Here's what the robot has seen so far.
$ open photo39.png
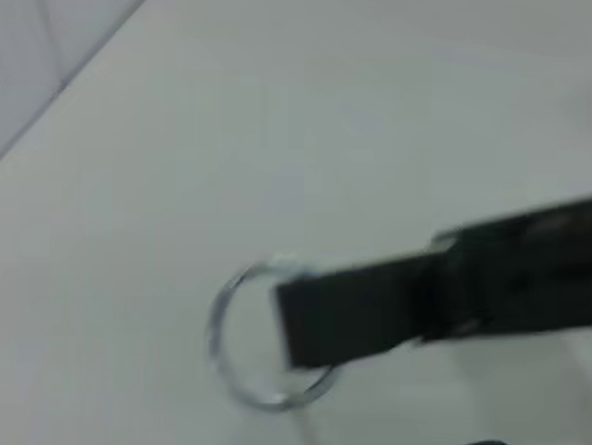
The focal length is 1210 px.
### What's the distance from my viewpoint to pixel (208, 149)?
~59.1 centimetres

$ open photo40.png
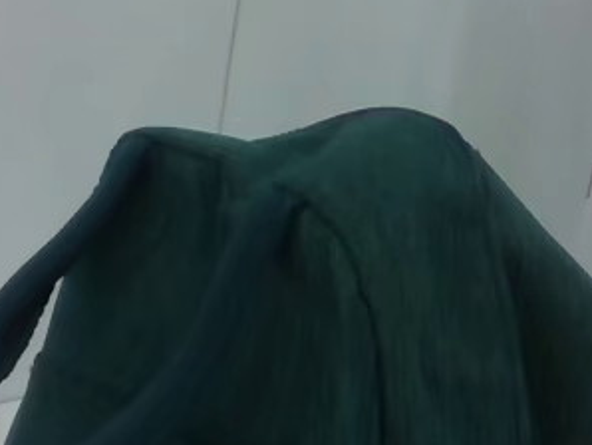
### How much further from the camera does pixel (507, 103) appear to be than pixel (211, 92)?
~34.6 centimetres

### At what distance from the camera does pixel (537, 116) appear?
~112.7 centimetres

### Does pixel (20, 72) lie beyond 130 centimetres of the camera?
no

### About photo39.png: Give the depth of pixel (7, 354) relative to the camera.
~50.7 centimetres

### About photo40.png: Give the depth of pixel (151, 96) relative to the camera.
~68.0 centimetres

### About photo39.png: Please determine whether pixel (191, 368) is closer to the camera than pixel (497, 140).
yes

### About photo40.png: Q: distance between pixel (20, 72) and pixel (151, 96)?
~10.0 centimetres

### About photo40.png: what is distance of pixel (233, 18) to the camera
~72.1 centimetres

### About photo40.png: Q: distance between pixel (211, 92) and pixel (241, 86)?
~2.8 centimetres

